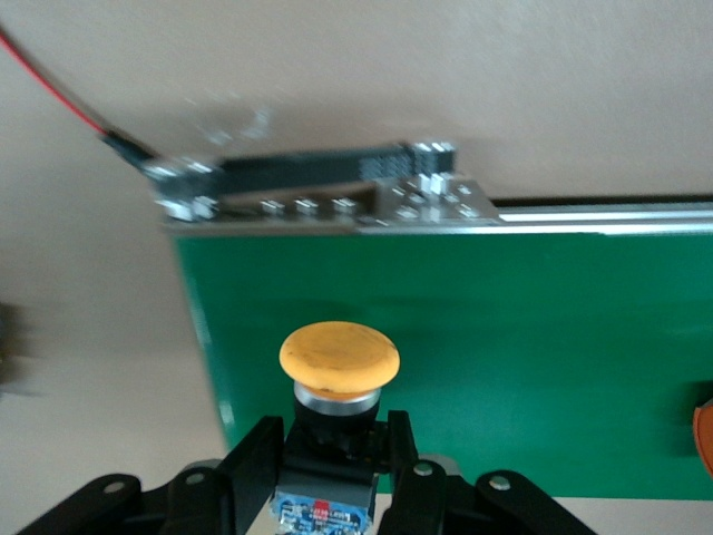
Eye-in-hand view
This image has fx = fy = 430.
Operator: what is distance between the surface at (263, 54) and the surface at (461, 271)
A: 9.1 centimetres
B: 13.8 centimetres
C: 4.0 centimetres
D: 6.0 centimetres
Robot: B
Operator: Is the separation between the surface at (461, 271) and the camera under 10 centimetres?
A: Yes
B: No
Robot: B
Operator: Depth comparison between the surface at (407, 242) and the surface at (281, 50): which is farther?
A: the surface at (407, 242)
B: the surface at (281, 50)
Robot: B
